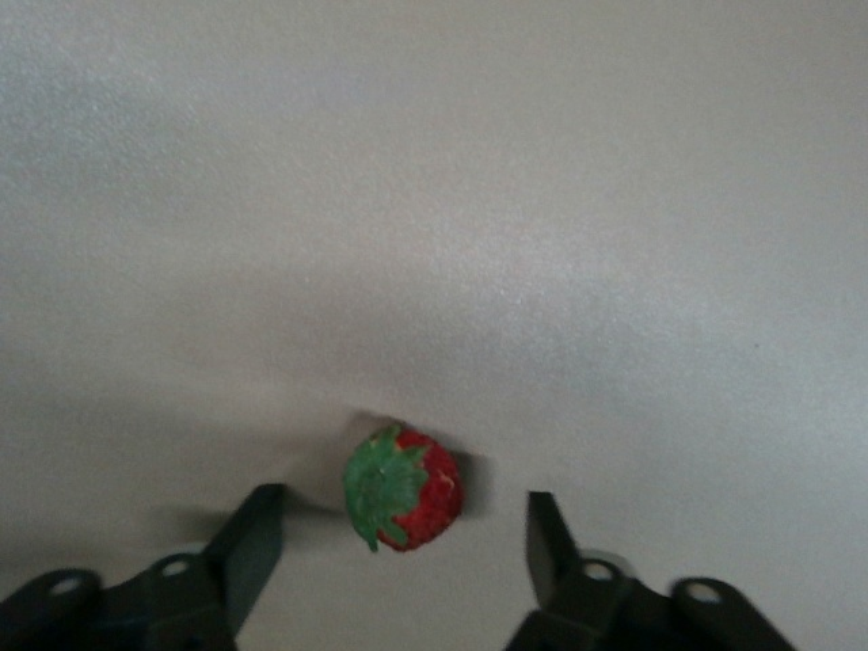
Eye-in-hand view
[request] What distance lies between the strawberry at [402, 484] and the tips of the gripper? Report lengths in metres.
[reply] Measured from the fingertips, the strawberry at [402, 484] is 0.032 metres away.
